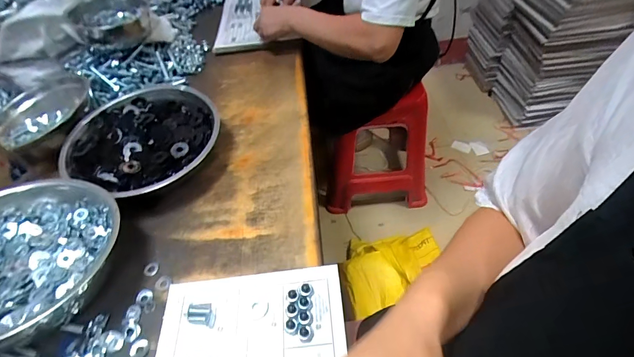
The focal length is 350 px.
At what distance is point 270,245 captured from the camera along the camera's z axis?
1.652 ft

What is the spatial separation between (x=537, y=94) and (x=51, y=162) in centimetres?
177.9

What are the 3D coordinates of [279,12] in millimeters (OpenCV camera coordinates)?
(-80, -352, 742)

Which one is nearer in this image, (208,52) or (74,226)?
(74,226)

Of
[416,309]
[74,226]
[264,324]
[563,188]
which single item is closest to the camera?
[416,309]

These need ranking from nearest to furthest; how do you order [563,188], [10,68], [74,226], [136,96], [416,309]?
[416,309], [563,188], [74,226], [136,96], [10,68]

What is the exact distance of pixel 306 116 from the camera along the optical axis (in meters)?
0.686

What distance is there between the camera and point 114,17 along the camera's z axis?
0.819m

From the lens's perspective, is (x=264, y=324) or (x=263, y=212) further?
(x=263, y=212)

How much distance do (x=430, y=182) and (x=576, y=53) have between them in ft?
2.571

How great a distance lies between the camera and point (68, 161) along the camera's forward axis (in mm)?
575

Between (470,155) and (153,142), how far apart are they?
140.5 centimetres

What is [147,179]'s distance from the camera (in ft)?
1.882

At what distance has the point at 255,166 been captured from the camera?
2.006ft

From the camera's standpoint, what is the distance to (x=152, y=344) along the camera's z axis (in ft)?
1.391

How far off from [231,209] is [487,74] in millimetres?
1735

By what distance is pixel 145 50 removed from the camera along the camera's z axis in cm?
79.4

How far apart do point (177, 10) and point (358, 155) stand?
85.8 centimetres

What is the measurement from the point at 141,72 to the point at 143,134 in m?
0.228

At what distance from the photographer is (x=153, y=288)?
0.473 metres

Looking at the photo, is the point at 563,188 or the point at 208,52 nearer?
the point at 563,188

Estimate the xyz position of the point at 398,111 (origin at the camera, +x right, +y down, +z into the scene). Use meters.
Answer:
(0.257, -0.214, 1.110)

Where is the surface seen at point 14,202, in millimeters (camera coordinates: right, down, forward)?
(-456, 36, 528)
